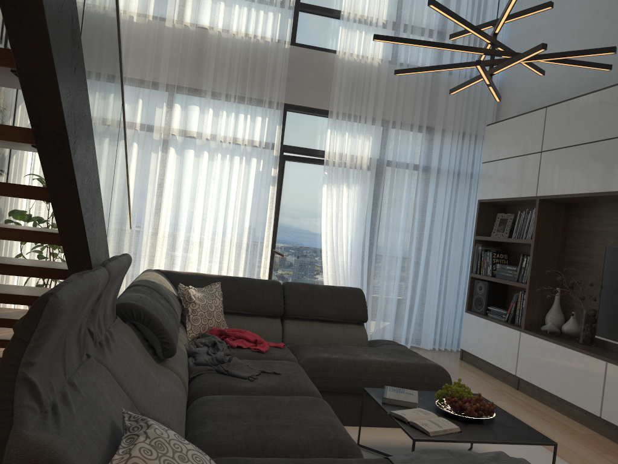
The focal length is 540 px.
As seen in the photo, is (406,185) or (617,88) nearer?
(617,88)

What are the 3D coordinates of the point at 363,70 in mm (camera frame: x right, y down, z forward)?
(570, -1699, 5653)

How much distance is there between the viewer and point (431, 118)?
19.7 feet

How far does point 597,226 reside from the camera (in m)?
4.36

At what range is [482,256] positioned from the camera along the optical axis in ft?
18.0

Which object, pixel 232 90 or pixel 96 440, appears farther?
pixel 232 90

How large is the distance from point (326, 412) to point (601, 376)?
245 centimetres

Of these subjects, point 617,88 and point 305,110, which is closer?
point 617,88

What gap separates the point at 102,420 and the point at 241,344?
6.23 ft

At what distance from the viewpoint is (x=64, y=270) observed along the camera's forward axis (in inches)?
95.8

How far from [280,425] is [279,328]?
5.78 ft

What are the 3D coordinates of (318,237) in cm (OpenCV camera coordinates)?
(11, 6, 605)

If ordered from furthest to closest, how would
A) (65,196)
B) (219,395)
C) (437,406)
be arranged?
(437,406), (219,395), (65,196)

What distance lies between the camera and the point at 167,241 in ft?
17.3

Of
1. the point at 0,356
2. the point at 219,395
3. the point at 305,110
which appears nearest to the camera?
the point at 219,395

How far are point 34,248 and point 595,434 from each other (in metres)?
4.77

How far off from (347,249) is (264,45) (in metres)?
2.30

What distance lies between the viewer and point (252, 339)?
3.36 meters

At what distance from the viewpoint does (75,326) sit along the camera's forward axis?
146 cm

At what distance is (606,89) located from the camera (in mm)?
3981

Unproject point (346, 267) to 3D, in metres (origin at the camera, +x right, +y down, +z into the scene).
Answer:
(0.39, 0.37, 5.57)

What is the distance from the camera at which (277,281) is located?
405cm

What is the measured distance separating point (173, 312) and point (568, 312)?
342cm
